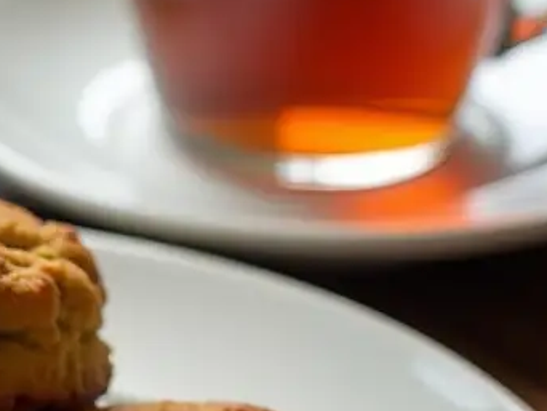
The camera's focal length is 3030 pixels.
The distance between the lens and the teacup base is 528 millimetres.
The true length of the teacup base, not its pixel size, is 45 millimetres.
